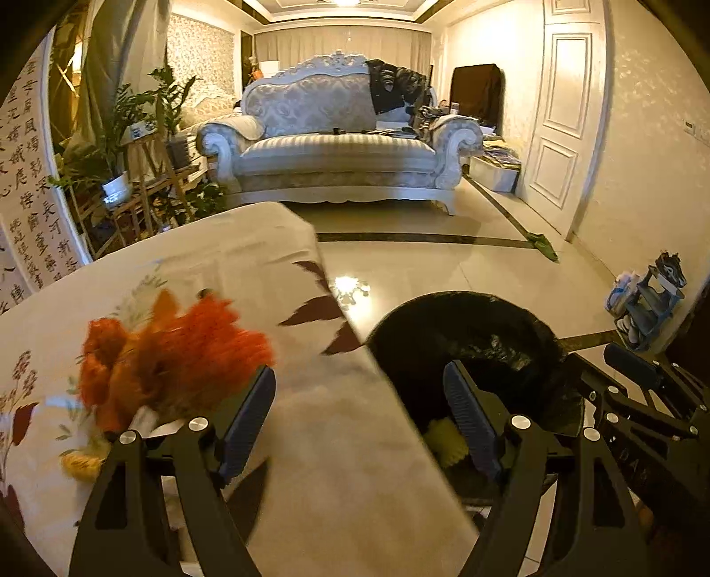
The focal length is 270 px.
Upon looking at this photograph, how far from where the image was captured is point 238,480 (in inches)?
4.76

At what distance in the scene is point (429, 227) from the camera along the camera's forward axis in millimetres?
1672

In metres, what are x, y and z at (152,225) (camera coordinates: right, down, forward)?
(-1.078, -0.382, 1.090)

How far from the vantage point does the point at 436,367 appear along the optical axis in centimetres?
33.2

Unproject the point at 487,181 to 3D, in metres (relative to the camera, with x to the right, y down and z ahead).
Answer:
(1.308, -1.184, 2.346)

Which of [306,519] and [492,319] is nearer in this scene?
[306,519]

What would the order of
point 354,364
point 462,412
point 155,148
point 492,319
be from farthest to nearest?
point 155,148 > point 492,319 > point 354,364 > point 462,412

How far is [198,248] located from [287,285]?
0.16 meters

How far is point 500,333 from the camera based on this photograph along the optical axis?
325 mm

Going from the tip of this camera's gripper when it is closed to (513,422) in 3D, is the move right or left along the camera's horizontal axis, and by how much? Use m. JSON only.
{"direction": "right", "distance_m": 0.049}

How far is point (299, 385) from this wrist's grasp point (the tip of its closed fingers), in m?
0.06

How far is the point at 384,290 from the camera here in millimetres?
1244

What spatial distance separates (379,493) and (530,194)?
2.82m

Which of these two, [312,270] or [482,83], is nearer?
[312,270]

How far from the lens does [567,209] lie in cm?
163.8

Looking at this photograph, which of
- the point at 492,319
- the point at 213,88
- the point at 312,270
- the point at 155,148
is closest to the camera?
the point at 312,270

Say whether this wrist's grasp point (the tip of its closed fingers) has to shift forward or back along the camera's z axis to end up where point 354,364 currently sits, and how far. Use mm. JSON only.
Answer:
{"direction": "forward", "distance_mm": 50}

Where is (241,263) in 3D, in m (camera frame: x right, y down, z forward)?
(-0.123, -0.037, 0.266)

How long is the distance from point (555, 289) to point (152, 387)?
1.70 meters

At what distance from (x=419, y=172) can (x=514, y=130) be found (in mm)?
1701

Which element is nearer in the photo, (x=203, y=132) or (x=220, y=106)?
(x=203, y=132)

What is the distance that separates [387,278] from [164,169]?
4.603 ft

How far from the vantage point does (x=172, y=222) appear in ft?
4.23

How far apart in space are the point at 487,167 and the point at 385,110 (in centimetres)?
118.8

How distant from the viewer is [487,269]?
1375 mm

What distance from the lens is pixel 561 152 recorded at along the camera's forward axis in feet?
5.07

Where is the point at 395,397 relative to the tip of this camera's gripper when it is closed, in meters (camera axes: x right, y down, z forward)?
(0.024, 0.029, 0.036)
